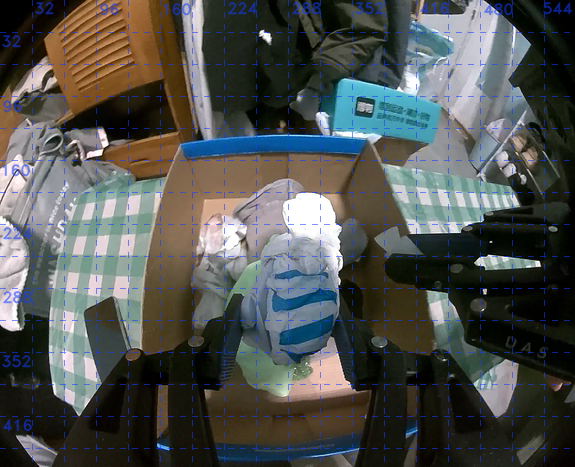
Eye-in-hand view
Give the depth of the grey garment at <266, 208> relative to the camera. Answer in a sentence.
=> It's roughly 10 inches from the lens.
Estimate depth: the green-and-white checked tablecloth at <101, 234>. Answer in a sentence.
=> The camera is 11 inches from the green-and-white checked tablecloth at <101, 234>.
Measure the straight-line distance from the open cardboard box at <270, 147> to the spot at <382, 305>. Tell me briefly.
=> Roughly 9 inches in a straight line.
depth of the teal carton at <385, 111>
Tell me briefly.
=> About 17 inches from the camera.
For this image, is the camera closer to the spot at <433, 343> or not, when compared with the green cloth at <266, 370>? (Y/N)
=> Y
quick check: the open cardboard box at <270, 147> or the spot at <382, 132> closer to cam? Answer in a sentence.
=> The open cardboard box at <270, 147> is closer to the camera.
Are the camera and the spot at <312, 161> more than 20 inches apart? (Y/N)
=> N
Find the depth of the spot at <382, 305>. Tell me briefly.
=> 9 inches, roughly.
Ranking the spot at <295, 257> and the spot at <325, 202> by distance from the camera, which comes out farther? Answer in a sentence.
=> The spot at <325, 202> is farther.
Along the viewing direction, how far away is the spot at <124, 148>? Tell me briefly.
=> Maybe 23 inches.
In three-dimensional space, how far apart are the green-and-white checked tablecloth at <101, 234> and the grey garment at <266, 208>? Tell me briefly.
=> Looks like 12 inches.
